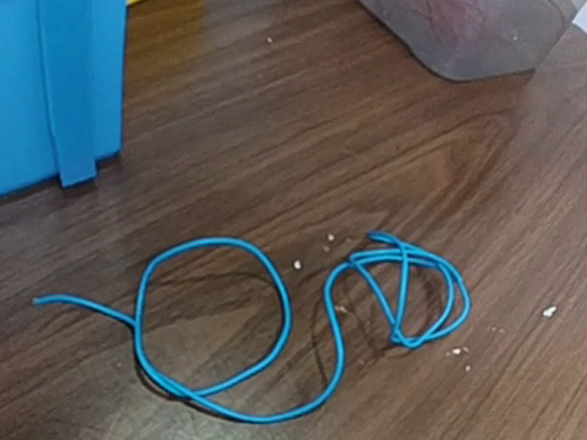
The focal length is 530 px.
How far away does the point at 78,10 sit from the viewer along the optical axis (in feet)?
0.507

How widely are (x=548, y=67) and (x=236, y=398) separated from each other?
1.197 ft

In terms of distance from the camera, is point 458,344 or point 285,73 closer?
point 458,344

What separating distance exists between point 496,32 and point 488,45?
0.011 meters

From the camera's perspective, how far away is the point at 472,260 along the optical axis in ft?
0.790

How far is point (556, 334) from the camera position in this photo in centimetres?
22.5

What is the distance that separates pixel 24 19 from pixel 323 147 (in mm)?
156

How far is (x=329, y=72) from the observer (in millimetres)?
308

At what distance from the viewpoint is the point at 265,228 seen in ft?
0.740

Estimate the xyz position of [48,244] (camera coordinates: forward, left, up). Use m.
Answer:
(0.197, 0.098, -0.009)

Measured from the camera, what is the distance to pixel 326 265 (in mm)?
221

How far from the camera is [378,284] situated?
0.221 m

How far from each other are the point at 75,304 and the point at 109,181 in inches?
2.44

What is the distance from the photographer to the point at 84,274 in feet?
0.634

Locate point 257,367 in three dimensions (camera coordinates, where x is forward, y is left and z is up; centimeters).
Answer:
(18.6, 1.3, -5.3)

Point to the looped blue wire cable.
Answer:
(261, 333)

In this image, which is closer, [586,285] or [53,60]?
[53,60]

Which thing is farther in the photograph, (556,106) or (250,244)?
(556,106)
